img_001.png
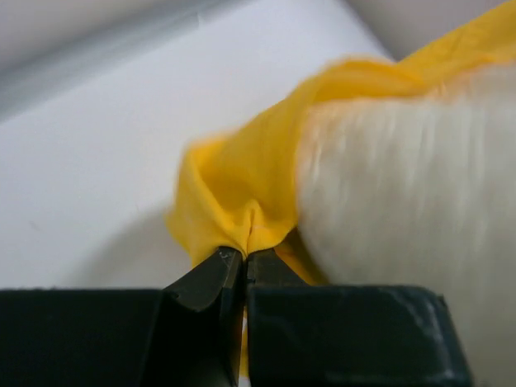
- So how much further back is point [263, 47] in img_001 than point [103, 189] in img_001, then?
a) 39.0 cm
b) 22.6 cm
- b
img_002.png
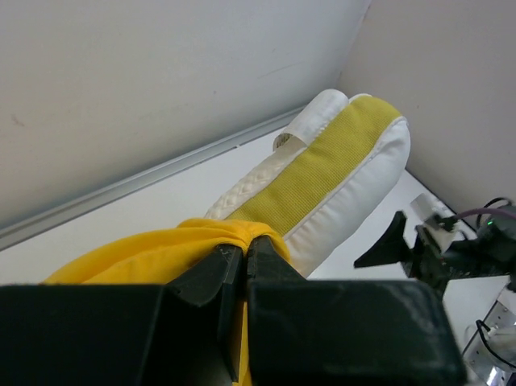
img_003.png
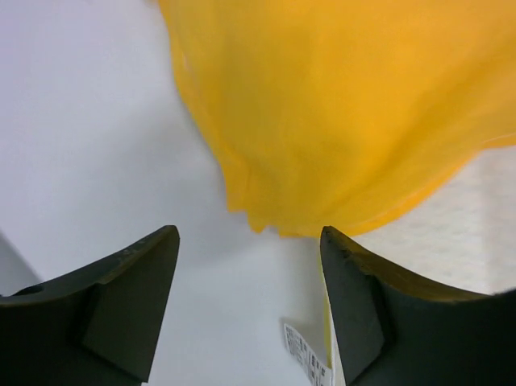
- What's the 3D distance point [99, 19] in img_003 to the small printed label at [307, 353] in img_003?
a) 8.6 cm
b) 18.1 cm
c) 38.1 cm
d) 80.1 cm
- c
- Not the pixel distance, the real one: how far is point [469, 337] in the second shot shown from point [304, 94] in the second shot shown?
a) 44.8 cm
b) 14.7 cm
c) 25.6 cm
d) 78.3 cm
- d
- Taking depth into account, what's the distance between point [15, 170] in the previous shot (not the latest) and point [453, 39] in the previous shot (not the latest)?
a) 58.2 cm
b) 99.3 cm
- b
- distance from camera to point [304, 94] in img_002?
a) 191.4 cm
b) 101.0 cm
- b
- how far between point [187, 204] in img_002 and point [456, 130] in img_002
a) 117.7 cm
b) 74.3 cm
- b
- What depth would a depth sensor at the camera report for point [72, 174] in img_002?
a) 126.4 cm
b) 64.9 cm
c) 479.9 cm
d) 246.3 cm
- b
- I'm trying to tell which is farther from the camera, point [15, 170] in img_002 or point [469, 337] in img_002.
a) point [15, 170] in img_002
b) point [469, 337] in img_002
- b
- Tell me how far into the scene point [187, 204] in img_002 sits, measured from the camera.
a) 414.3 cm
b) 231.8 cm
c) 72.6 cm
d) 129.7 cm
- c
